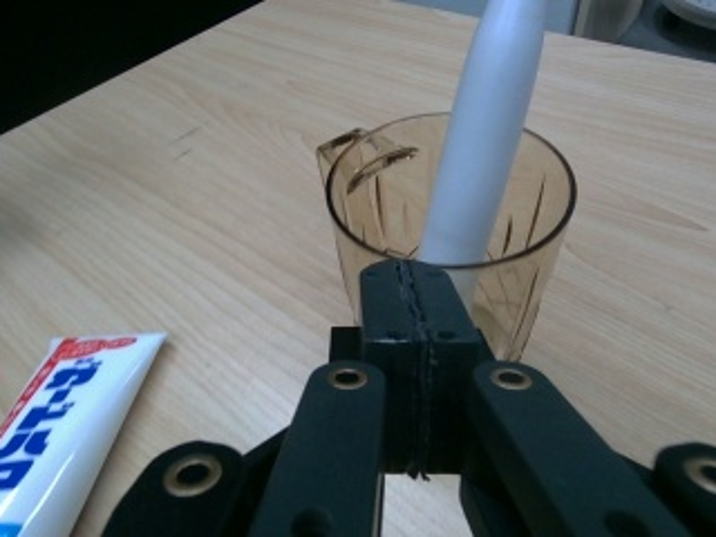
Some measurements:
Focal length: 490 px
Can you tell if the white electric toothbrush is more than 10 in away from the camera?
No.
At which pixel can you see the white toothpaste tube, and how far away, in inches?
(48, 437), 7 in
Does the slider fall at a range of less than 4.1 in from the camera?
Not in view.
